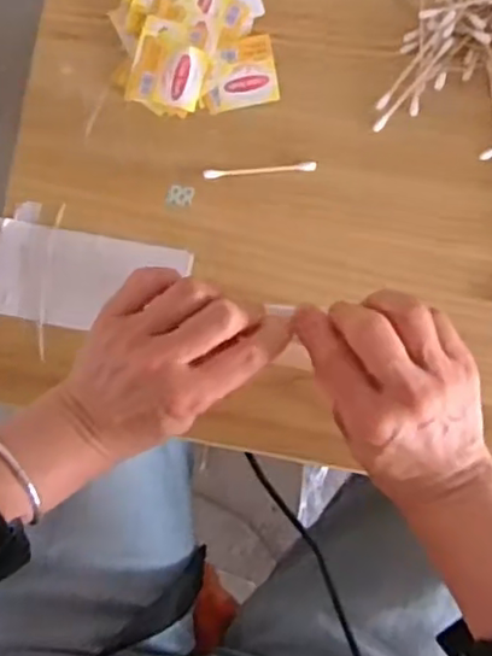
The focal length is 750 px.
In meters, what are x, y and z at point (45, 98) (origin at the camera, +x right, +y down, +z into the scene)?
(-0.144, -0.163, 0.533)

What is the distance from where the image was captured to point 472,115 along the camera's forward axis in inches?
21.62

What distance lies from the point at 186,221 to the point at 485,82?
0.222 meters

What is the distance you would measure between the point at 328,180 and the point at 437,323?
0.551 ft

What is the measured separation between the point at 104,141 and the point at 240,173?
99 millimetres

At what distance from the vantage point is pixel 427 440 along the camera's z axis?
1.350 ft

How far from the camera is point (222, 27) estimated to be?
1.770 ft

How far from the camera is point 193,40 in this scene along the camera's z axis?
536 mm

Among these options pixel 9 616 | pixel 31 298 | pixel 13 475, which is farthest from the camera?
pixel 31 298

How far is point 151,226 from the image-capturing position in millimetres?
533

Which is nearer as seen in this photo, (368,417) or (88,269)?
(368,417)

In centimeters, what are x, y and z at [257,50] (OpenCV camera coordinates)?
(0.6, -19.2, 54.2)

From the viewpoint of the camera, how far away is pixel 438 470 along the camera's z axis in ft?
1.388

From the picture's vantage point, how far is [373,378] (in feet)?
1.313

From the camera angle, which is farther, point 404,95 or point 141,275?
point 404,95

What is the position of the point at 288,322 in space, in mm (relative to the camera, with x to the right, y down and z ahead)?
(23, -2, 436)

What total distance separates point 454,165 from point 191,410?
0.275 m

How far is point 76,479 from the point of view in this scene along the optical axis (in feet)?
1.366

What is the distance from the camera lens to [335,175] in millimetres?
545

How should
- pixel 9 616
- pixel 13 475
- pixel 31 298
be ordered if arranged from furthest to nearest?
pixel 31 298, pixel 9 616, pixel 13 475

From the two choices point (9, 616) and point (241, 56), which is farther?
point (241, 56)

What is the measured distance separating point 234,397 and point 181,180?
15.6 cm

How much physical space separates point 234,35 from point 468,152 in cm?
18.0
